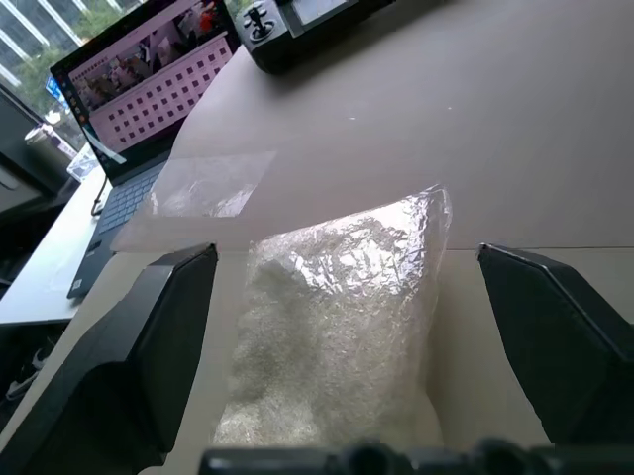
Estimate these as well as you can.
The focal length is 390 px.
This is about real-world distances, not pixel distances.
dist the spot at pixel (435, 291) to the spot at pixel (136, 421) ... 85 millimetres.
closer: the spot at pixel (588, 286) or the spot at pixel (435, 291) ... The spot at pixel (588, 286).
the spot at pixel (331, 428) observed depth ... 104 millimetres.
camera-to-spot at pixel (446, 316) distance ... 115 millimetres.
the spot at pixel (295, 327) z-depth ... 135 millimetres.
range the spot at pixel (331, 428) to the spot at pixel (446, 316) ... 46 millimetres.
